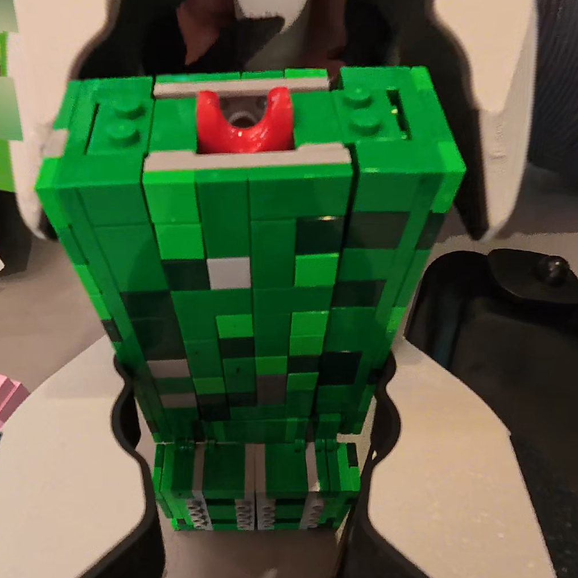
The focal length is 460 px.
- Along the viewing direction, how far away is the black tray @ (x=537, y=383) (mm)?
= 207
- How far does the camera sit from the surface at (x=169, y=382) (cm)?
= 11.2
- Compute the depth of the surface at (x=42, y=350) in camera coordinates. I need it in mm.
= 218
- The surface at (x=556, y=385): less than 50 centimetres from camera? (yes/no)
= Yes.
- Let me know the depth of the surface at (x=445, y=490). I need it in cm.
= 7.5
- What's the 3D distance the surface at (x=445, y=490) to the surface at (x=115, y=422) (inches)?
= 2.5
